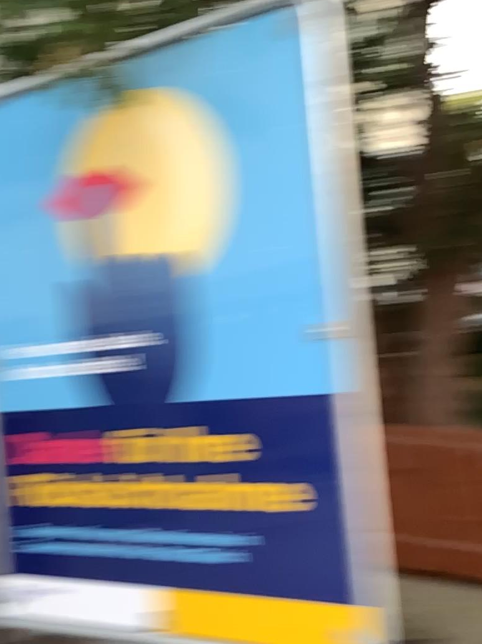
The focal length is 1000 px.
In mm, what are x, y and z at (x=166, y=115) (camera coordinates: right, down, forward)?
(-156, -426, 2077)

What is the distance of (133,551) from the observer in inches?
85.1

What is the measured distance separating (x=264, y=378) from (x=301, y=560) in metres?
0.36

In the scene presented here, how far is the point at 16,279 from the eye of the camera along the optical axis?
2341 mm

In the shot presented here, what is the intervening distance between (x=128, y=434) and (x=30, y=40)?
3.30 feet

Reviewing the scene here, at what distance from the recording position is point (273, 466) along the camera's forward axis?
194 cm

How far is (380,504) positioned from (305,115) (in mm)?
736

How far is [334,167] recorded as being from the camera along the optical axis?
1.83m

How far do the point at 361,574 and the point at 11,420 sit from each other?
37.8 inches

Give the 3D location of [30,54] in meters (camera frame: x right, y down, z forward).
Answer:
(-0.52, -0.65, 2.45)

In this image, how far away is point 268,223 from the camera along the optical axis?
1.93 meters

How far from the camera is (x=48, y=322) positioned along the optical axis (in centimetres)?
229

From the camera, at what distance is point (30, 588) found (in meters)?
2.35

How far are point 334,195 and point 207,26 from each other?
1.42 feet

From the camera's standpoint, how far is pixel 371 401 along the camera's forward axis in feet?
6.09

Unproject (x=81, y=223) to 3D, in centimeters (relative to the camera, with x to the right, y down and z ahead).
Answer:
(-35, -22, 222)

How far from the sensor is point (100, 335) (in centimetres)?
220
